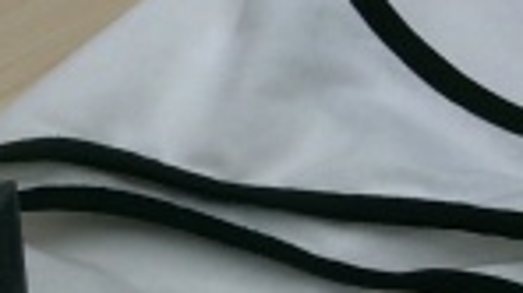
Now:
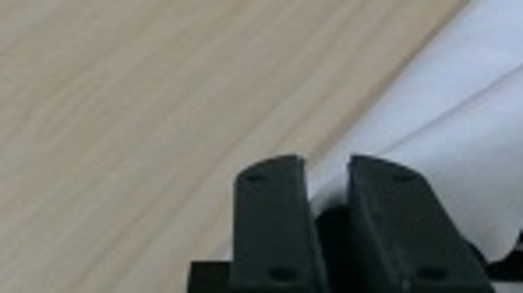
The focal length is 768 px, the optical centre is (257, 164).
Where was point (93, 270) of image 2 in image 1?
out of view
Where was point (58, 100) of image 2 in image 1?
out of view
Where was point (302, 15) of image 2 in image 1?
out of view
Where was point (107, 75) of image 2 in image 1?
out of view
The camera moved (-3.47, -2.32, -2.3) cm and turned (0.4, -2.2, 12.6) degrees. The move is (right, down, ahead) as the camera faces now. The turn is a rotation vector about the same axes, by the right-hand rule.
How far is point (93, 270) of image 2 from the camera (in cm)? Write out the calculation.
In image 1: out of view, so can't triangulate
Depth by eye: about 23.1 cm
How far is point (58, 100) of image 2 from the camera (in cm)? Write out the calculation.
In image 1: out of view, so can't triangulate
Depth by eye: about 27.9 cm
